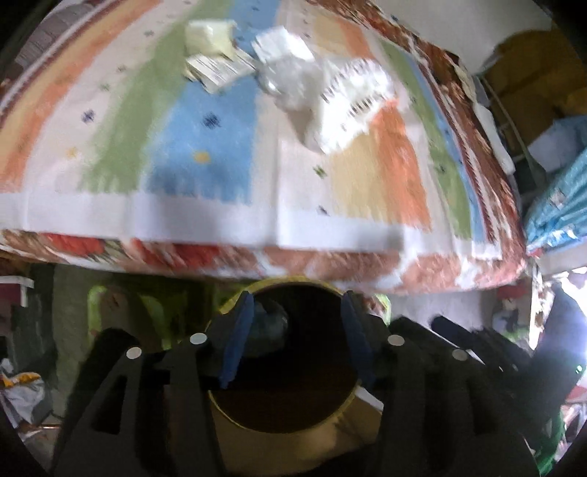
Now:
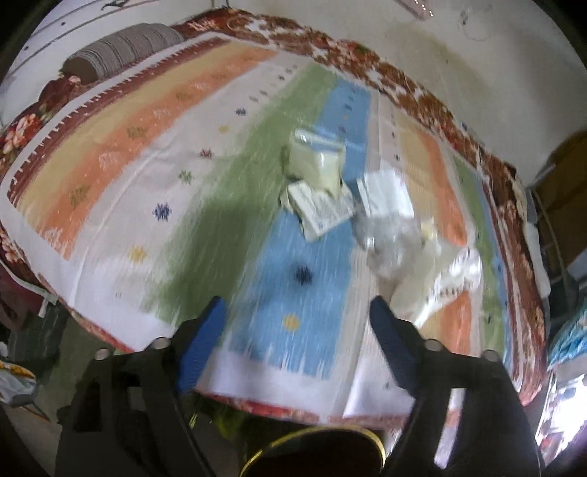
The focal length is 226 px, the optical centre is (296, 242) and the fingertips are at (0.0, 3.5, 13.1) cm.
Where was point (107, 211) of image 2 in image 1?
[46, 137]
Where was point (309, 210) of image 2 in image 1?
[207, 71]
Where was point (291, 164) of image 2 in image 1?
[189, 47]
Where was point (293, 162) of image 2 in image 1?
[189, 44]
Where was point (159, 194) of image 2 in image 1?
[84, 106]
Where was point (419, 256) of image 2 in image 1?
[321, 80]
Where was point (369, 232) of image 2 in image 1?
[269, 77]
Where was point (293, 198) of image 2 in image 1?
[192, 67]
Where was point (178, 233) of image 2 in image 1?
[102, 125]
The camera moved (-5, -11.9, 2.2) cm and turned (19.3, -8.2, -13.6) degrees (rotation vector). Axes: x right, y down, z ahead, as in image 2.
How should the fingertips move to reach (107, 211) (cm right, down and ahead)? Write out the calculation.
In image 1: (46, 137)
Lens distortion: too large to triangulate
Depth: about 19.9 cm
Right of the camera: about -22.8 cm
Down from the camera: about -3.8 cm
Offset = (right, down, depth) - fingertips = (-22.8, -3.8, 19.9) - (0.0, 3.5, 13.1) = (-22.8, -7.3, 6.8) cm
Would the fingertips close on that exact spot? no
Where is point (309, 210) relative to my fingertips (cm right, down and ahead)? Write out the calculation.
In image 1: (207, 71)
Lens distortion: too large to triangulate
Depth: about 27.0 cm
Right of the camera = (x - centre x) * depth / focal length = (309 - 296) * 27.0 / 226 = 1.6 cm
Down from the camera = (y - centre y) * depth / focal length = (210 - 242) * 27.0 / 226 = -3.8 cm
Offset = (right, down, depth) - fingertips = (1.6, -3.8, 27.0) - (0.0, 3.5, 13.1) = (1.6, -7.3, 13.9) cm
Would the fingertips close on that exact spot? no
